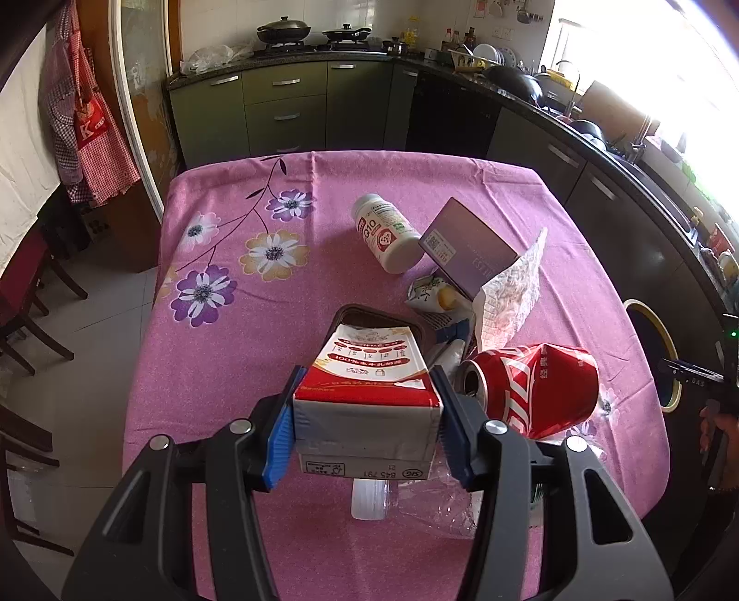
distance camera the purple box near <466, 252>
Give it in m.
0.214 meters or so.

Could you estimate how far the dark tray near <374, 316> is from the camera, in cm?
It's 21.8 centimeters away.

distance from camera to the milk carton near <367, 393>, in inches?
Depth: 3.7 inches.

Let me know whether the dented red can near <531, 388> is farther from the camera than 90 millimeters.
yes

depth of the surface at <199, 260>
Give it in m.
Roughly 0.268 meters.

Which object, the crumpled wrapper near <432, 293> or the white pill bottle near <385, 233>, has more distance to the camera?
the white pill bottle

